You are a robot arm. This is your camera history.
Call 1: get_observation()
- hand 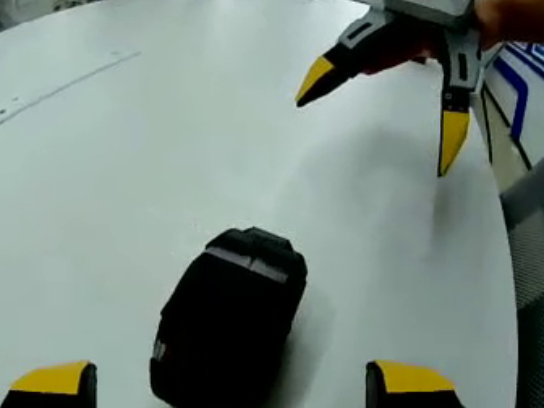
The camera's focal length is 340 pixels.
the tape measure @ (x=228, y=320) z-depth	111 millimetres
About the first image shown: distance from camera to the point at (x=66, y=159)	283 millimetres
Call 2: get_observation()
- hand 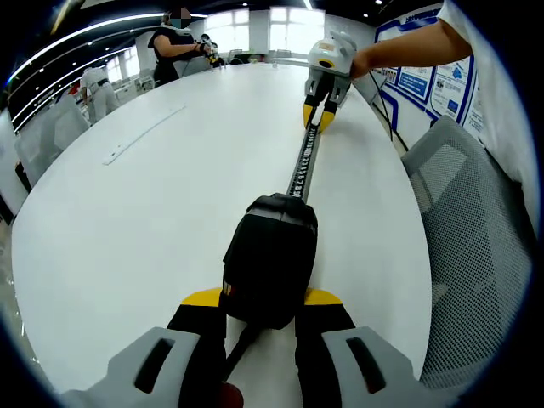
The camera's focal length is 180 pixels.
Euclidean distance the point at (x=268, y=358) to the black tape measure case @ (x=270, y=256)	101 millimetres
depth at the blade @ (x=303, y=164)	243 millimetres
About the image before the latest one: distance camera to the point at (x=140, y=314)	186 millimetres
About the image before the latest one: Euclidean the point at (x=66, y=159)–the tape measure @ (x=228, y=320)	262 millimetres
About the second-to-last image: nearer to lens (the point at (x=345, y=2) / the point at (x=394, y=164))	the point at (x=394, y=164)
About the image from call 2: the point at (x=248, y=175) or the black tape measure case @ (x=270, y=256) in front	the black tape measure case @ (x=270, y=256)
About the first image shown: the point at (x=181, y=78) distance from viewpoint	450 millimetres
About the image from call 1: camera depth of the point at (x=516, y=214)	334 millimetres
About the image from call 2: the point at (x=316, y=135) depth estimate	305 millimetres
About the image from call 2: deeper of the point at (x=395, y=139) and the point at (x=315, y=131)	the point at (x=395, y=139)
